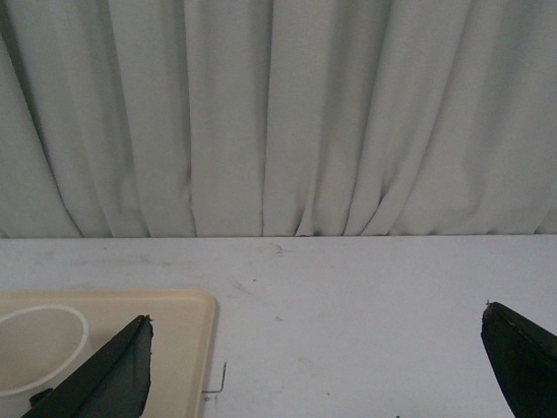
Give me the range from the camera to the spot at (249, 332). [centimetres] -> approx. 45.5 cm
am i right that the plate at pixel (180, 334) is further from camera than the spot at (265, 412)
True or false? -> true
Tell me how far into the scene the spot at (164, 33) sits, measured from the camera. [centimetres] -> approx. 45.6 cm
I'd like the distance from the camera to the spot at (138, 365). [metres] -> approx. 0.088 m
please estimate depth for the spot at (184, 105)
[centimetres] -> approx. 50.4 cm
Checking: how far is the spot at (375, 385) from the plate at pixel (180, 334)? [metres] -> approx. 0.217 m
